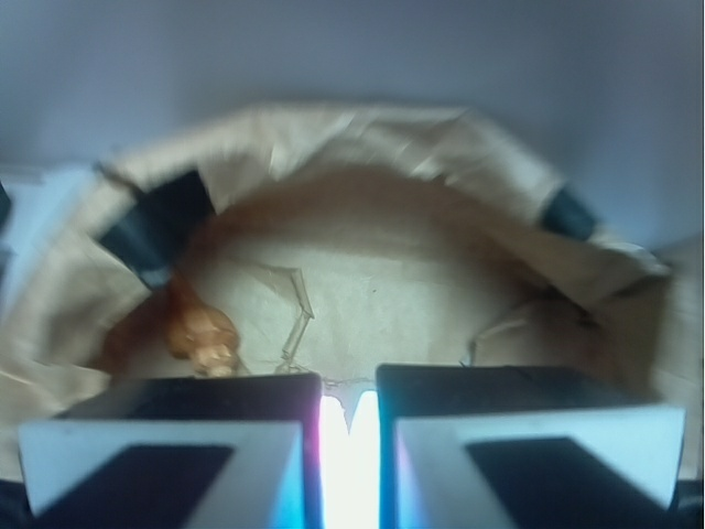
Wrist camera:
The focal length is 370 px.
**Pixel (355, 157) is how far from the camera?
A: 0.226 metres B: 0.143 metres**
B

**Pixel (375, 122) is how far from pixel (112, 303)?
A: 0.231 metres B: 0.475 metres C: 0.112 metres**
C

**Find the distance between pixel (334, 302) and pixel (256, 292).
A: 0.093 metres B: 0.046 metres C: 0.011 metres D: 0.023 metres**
B

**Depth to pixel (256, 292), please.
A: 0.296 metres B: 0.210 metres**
B

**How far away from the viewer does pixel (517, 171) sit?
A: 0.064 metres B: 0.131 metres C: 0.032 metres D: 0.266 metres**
B

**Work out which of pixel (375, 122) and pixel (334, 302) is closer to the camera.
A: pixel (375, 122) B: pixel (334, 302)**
A

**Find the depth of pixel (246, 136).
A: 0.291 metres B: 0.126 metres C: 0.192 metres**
B

